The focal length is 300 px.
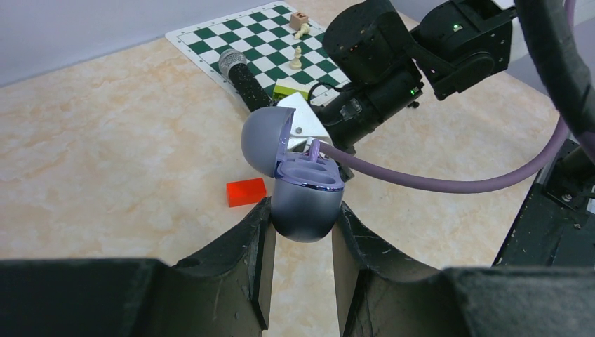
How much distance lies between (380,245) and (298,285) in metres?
0.30

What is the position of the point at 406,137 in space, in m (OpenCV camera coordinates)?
(0.192, -0.056, 0.557)

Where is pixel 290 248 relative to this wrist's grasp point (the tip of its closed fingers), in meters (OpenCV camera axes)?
(-0.016, 0.084, 0.242)

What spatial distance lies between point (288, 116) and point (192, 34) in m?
0.62

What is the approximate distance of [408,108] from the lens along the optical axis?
0.61 meters

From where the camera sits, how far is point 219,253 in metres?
0.08

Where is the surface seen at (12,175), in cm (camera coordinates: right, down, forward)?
(-37.1, 0.9, 38.4)

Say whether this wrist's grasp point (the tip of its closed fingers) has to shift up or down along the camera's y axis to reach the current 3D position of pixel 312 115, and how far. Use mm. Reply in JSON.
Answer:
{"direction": "up", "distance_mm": 69}

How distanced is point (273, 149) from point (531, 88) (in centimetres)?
88.2

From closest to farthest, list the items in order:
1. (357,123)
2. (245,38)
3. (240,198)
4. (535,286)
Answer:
1. (535,286)
2. (357,123)
3. (240,198)
4. (245,38)

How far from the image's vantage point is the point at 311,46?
0.68m

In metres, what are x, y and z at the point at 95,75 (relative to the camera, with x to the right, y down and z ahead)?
(-0.355, -0.159, 0.513)

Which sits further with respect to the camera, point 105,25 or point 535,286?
point 105,25

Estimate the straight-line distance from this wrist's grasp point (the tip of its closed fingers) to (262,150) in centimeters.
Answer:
5.0

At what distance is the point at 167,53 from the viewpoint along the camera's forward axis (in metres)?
0.58

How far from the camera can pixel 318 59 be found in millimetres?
654

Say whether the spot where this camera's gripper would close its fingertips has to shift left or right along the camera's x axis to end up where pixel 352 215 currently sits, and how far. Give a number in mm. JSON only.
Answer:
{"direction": "right", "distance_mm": 19}

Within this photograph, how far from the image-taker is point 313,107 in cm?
36.1

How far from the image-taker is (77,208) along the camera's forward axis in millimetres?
374

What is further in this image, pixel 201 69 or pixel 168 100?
pixel 201 69

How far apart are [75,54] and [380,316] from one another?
67.9 centimetres

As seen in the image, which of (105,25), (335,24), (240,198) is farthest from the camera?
(105,25)

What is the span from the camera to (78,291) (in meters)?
0.03

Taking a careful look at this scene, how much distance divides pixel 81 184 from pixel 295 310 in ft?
1.04

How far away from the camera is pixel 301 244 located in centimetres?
39.8

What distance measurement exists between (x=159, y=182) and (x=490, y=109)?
0.67 metres

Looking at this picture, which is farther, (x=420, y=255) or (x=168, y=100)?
(x=168, y=100)
